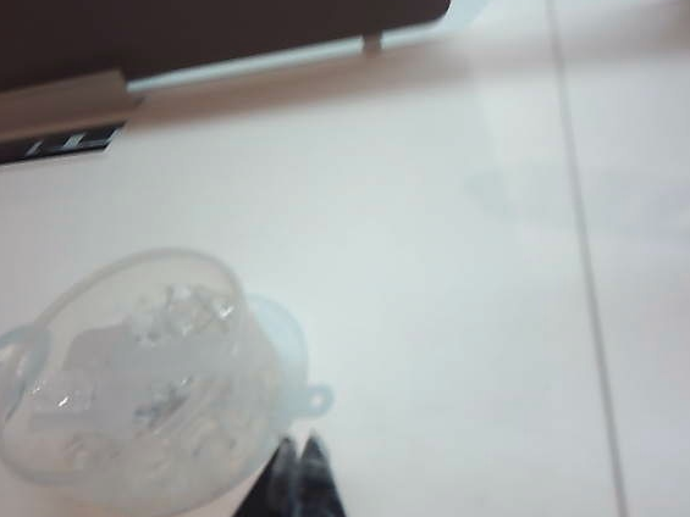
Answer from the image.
To bring the tool in line with the tub @ x=139, y=393, nudge it left.
Ignoring sideways offset, the tub @ x=139, y=393 is ahead of the fingertips along the gripper's axis by 160 mm.
